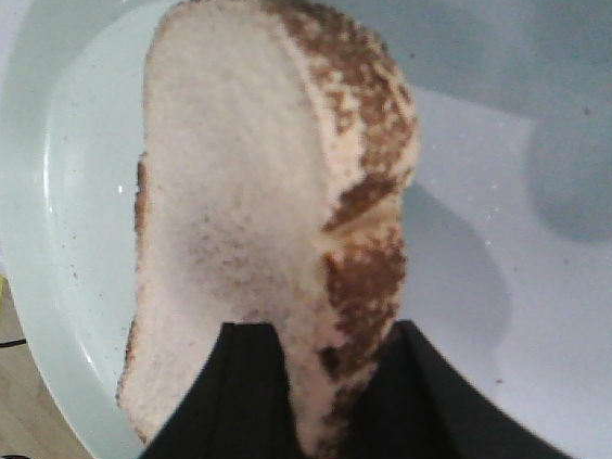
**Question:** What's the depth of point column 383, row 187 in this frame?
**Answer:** 92 millimetres, roughly.

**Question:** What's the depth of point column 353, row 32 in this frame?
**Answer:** 95 millimetres, roughly.

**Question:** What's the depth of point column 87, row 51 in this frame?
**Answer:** 204 millimetres, roughly.

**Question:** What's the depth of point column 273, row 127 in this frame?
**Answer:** 102 millimetres, roughly.

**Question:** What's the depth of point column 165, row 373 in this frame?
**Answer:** 161 millimetres, roughly.

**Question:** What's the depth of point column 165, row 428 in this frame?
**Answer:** 94 millimetres, roughly.

